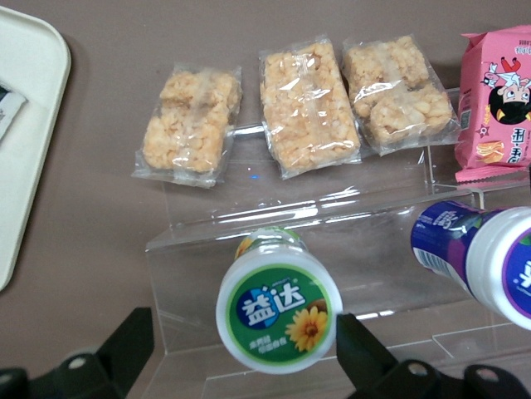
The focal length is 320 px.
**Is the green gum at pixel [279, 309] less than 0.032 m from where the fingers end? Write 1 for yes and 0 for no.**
1

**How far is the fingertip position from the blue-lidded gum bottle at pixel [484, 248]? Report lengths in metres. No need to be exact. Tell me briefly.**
0.11 m from the fingertips.

